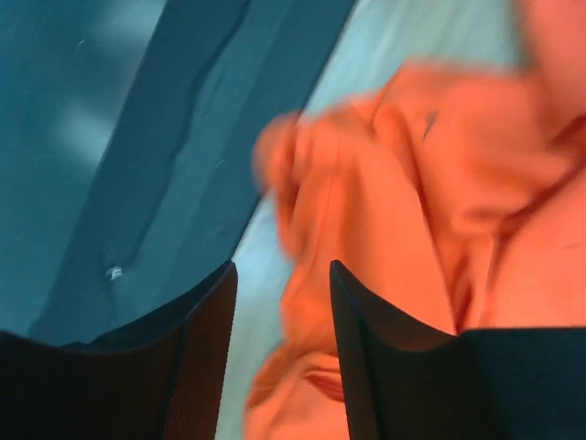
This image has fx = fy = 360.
Prompt: Estimate how far from the lens pixel (x=93, y=237) is.
Response: Roughly 27.5 cm.

Prompt: How much distance lies between pixel (x=93, y=237) and pixel (x=320, y=40), point to point?
Response: Roughly 21.8 cm.

Prompt: Give me the range from the camera to pixel (x=440, y=127).
Response: Roughly 21.2 cm.

Prompt: Which one is less deep in the scene, pixel (x=225, y=301) or pixel (x=504, y=16)?
Response: Pixel (x=225, y=301).

Prompt: Range to pixel (x=320, y=40)?
Response: Roughly 23.6 cm.

